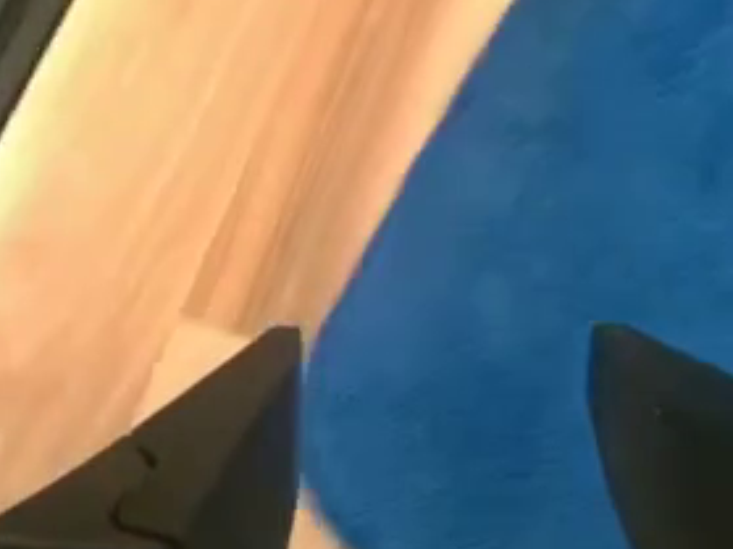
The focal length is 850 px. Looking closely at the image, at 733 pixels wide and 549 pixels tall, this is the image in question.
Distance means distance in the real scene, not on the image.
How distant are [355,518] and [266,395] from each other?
2.82 inches

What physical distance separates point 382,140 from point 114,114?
0.058 meters

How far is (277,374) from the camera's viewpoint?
89mm

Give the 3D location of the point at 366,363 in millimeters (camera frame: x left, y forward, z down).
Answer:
(0, 156, 16)

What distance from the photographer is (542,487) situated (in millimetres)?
146

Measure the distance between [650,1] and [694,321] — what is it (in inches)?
2.65

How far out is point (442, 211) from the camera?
0.163 m

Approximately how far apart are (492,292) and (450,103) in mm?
40

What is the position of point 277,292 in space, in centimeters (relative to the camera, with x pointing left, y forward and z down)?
(1.7, 16.3, 0.3)

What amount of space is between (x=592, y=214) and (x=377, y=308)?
1.74 inches

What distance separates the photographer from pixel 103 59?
0.183 metres

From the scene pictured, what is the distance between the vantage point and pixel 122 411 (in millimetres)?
160

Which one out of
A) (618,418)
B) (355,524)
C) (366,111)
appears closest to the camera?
(618,418)

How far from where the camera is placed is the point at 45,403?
16.2 cm

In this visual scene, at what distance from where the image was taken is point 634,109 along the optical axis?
6.50 inches

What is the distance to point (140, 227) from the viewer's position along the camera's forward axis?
17.0 cm

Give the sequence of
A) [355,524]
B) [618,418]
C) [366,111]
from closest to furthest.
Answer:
1. [618,418]
2. [355,524]
3. [366,111]

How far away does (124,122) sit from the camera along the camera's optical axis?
177 millimetres

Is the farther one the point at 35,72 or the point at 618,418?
the point at 35,72

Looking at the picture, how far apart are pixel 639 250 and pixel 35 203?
12.0 centimetres

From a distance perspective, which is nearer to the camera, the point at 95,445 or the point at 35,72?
the point at 95,445

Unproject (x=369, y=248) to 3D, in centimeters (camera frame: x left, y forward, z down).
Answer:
(-0.1, 16.3, -0.5)
